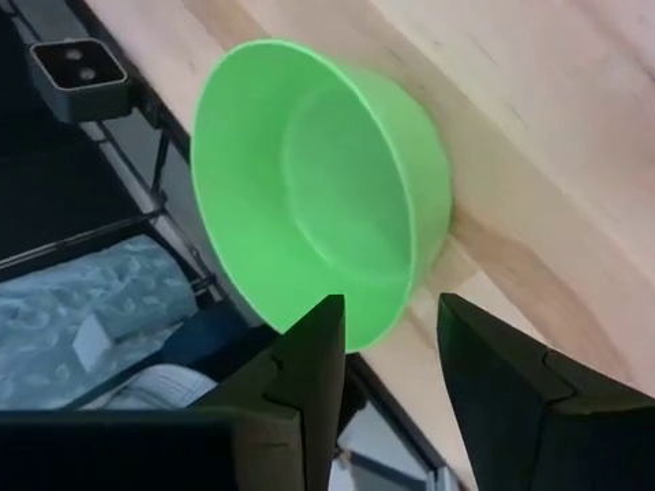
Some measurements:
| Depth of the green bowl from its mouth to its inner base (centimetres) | 4.5 cm |
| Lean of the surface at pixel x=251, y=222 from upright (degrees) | 14 deg |
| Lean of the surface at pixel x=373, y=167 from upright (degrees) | 89 deg |
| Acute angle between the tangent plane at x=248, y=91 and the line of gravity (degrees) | 17 deg |
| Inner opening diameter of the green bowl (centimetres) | 11.2 cm |
